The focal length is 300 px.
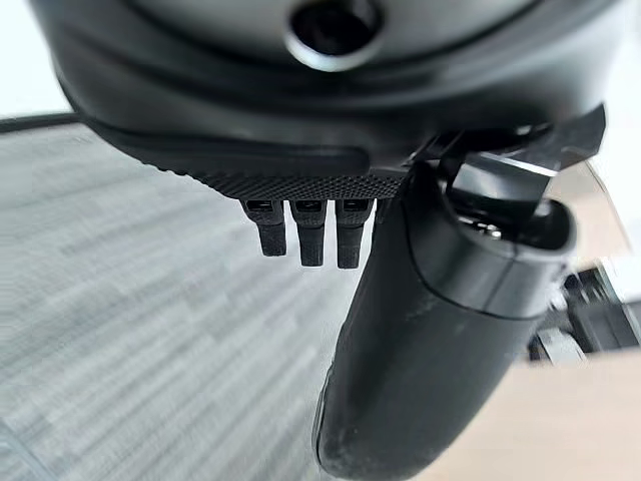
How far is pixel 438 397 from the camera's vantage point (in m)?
0.067

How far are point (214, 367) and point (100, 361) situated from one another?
17.4 centimetres

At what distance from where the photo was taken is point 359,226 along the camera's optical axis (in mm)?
138

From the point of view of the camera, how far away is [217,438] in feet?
1.718

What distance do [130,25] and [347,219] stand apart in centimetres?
9.0

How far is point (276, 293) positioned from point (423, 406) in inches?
26.27

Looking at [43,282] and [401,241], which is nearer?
[401,241]

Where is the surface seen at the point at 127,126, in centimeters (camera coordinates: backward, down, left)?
(-5.7, -2.4, 3.9)

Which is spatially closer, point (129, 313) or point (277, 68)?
point (277, 68)

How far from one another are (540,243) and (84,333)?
587 mm

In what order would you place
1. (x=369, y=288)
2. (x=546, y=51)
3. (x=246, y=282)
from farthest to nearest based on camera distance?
1. (x=246, y=282)
2. (x=369, y=288)
3. (x=546, y=51)

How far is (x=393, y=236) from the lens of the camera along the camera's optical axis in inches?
2.49

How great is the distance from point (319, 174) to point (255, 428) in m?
0.632

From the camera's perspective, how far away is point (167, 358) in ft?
1.690

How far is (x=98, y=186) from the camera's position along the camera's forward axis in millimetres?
538

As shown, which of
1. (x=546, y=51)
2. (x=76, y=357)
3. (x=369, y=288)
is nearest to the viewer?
(x=546, y=51)

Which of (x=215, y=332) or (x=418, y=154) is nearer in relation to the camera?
(x=418, y=154)

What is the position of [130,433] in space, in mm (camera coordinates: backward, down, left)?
(-450, 269, 304)

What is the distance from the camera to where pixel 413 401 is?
0.225 ft

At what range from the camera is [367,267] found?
0.073 m

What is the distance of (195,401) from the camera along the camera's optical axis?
52.1 cm

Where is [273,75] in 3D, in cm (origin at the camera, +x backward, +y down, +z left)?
(-5.0, -2.9, 1.0)

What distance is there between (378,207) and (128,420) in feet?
1.808
